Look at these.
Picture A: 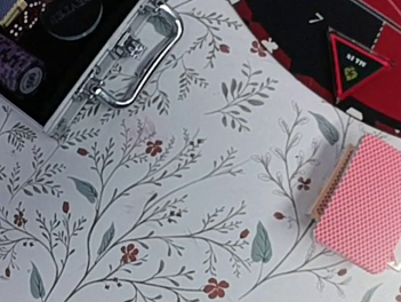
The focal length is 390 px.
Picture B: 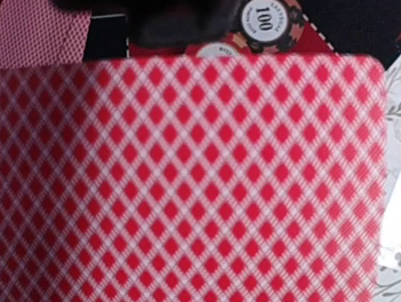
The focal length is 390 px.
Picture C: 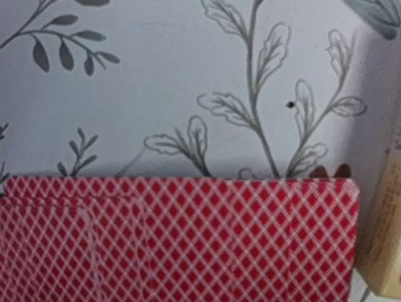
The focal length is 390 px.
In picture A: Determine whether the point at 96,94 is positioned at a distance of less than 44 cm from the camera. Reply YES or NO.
YES
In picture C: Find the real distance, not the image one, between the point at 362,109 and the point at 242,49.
3.4 cm
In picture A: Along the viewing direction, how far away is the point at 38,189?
32.5 cm
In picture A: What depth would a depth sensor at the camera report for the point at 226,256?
30.4 cm
